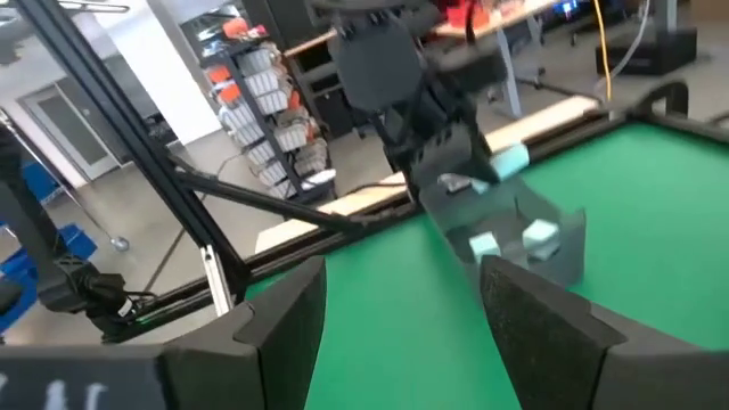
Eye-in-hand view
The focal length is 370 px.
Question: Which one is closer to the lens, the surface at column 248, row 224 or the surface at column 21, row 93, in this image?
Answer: The surface at column 248, row 224

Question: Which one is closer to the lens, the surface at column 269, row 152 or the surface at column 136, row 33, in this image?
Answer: The surface at column 269, row 152

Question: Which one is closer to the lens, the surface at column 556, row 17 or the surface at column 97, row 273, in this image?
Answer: The surface at column 97, row 273

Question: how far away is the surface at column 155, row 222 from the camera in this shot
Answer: 3.74 m

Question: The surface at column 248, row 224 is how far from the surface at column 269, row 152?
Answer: 0.57 m

